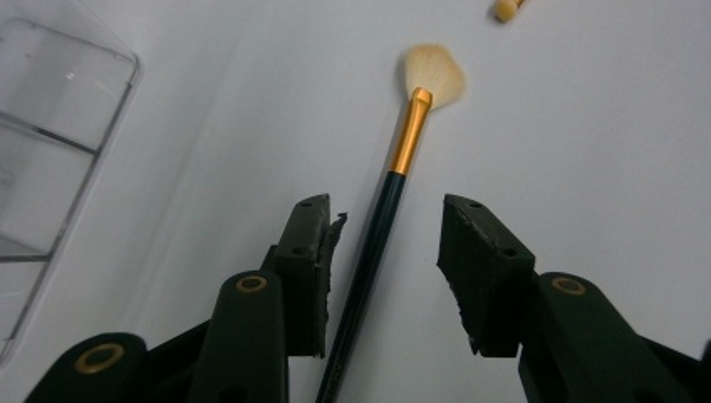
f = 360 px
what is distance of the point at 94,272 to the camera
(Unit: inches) 5.3 in
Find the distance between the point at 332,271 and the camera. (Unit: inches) 5.4 in
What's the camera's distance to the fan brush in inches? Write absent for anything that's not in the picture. 5.4 in
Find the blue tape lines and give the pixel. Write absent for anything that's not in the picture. absent
